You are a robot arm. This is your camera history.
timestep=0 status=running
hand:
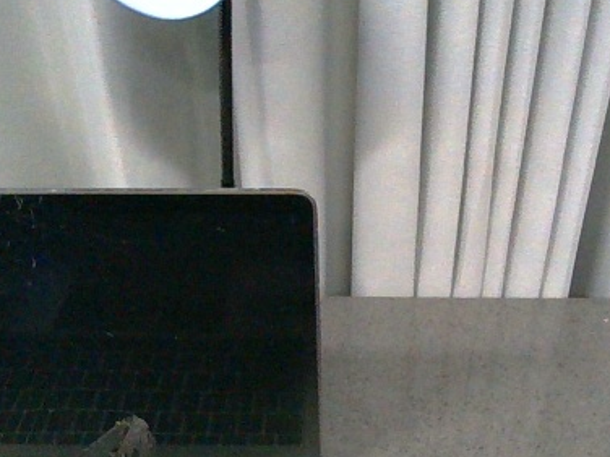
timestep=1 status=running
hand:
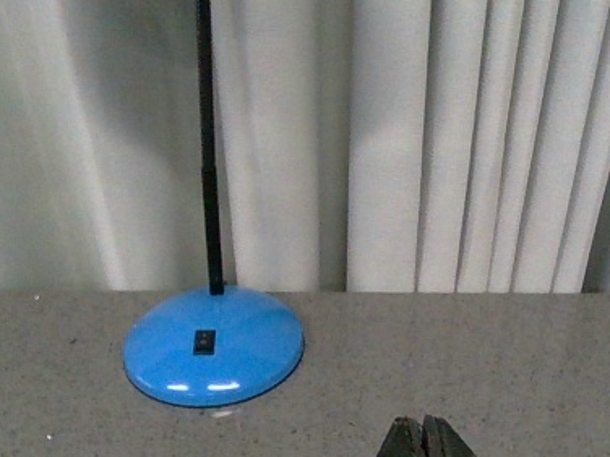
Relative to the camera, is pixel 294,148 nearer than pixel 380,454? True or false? False
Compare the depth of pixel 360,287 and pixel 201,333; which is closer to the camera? Pixel 201,333
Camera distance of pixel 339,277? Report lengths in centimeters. Roughly 60.4 cm
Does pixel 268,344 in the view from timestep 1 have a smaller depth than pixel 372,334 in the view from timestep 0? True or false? True
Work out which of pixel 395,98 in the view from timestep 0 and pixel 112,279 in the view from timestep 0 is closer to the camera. Pixel 112,279 in the view from timestep 0
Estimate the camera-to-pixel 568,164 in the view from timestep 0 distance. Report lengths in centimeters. Roughly 55.1 cm
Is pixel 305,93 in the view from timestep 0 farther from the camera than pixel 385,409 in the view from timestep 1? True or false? True
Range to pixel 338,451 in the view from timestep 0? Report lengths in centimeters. Roughly 43.8 cm
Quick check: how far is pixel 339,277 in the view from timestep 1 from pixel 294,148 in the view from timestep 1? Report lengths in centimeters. Roughly 14.5 cm
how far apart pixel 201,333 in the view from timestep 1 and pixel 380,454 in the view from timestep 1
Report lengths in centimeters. Roughly 39.7 cm
